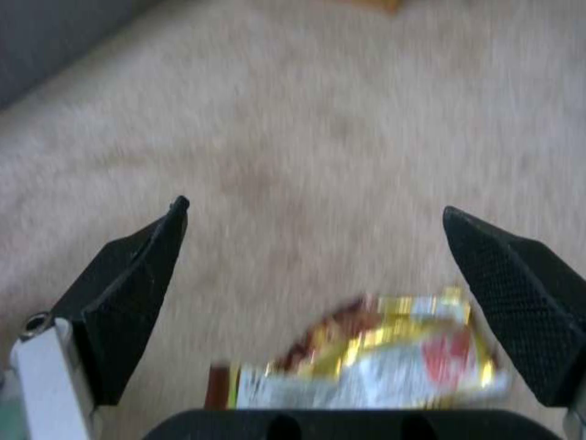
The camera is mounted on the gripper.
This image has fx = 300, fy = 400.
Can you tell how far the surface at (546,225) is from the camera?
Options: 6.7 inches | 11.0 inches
11.0 inches
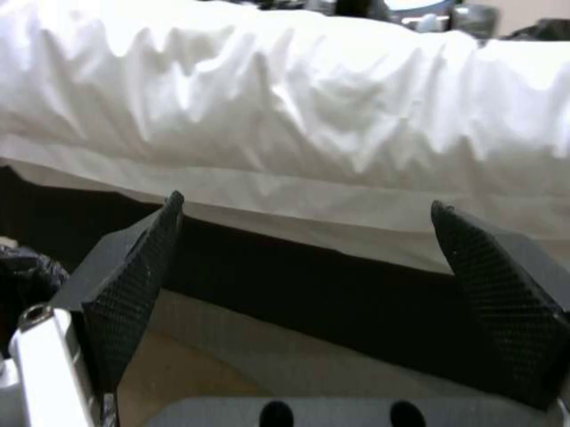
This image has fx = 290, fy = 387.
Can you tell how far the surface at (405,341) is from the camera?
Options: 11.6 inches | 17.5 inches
17.5 inches
